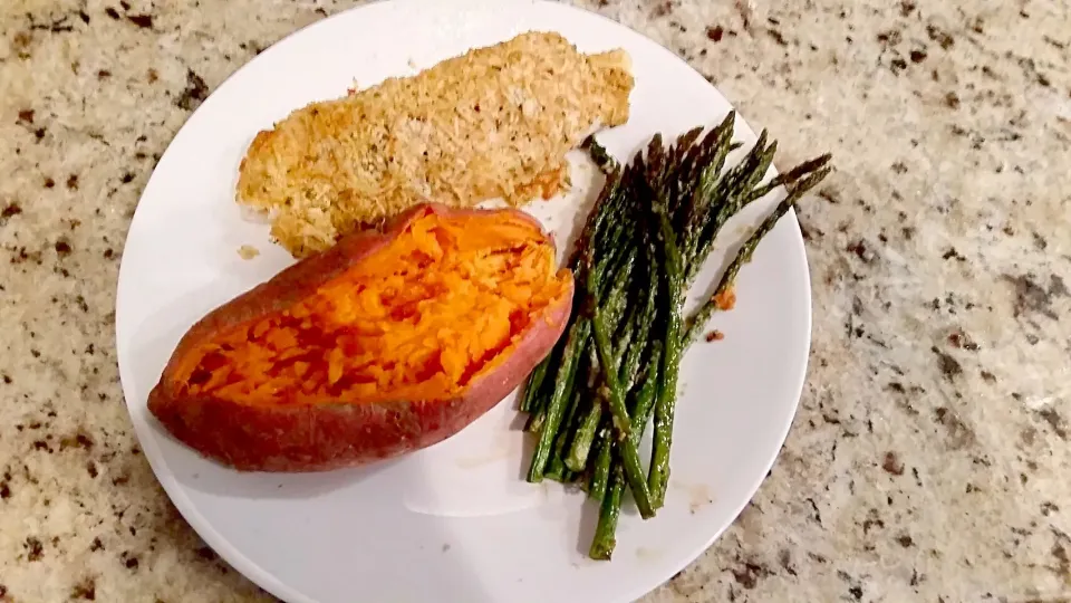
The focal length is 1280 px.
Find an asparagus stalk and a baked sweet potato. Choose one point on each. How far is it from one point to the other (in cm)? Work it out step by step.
Asparagus stalk: pixel (667, 365), depth ≈ 51.4 cm
Baked sweet potato: pixel (369, 345), depth ≈ 46.1 cm
Offset in the image plane ≈ 11.3 cm
Depth offset = 51.4 - 46.1 = 5.3 cm
Total distance = sqrt(offset in the image plane^2 + depth offset^2) = sqrt(11.3^2 + 5.3^2) = 12.5 cm
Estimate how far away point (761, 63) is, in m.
0.591
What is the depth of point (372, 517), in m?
0.493
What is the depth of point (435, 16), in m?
0.539
